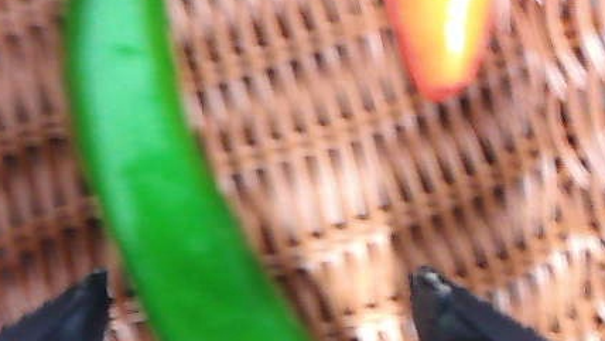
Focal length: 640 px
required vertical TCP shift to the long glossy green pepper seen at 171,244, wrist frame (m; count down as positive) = -0.017
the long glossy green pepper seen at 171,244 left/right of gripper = left
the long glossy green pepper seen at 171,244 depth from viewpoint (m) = 0.115
